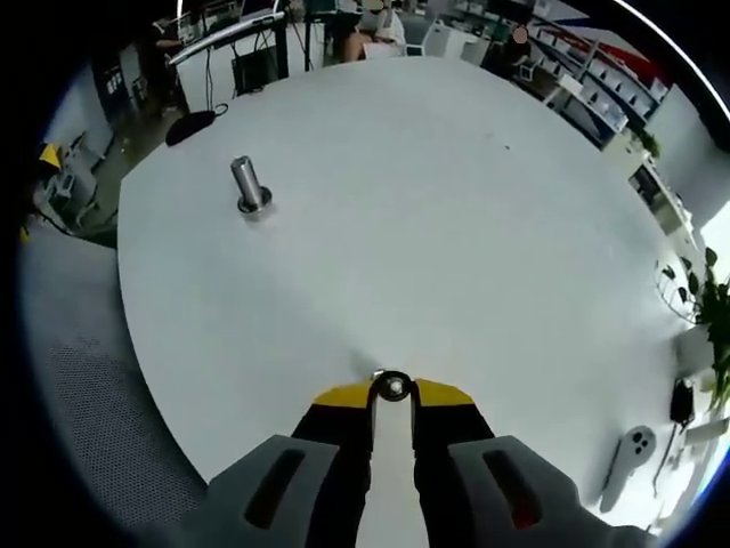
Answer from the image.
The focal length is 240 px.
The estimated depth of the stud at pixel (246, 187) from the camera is 0.18 m.
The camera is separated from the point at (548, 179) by 0.31 m.
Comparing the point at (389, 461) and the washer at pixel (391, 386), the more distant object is the point at (389, 461).
